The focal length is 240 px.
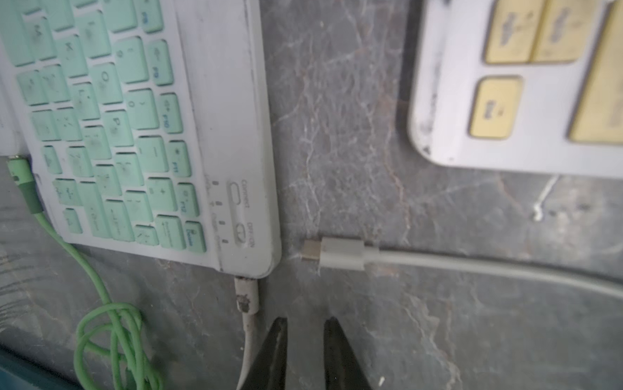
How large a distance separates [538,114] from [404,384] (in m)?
0.103

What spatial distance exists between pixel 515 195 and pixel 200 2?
11.0cm

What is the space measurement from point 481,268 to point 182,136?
114 millimetres

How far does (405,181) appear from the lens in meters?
0.076

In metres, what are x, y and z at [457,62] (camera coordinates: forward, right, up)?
(0.060, 0.037, 0.031)

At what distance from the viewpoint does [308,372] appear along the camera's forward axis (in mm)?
116

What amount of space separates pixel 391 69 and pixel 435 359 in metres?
0.100

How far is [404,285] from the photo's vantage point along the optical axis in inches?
3.44

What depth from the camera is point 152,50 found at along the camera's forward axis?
0.275ft

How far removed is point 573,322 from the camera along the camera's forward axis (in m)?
0.074

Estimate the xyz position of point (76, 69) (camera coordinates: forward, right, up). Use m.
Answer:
(0.098, -0.101, 0.050)

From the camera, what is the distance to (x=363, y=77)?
7.1 cm

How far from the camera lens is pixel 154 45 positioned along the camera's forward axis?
0.273 ft

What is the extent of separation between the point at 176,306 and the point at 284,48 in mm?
137

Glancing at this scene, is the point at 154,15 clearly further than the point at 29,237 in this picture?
No

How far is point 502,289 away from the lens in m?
0.077

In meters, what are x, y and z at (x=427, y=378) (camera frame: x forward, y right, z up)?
(0.096, 0.046, -0.069)

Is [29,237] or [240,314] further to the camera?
[29,237]

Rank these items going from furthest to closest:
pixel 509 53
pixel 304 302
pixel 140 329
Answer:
pixel 140 329
pixel 304 302
pixel 509 53

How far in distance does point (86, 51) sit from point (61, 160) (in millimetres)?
61

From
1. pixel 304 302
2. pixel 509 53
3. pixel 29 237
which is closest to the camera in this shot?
pixel 509 53

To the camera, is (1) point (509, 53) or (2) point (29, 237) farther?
(2) point (29, 237)

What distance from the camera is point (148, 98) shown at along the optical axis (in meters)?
0.091
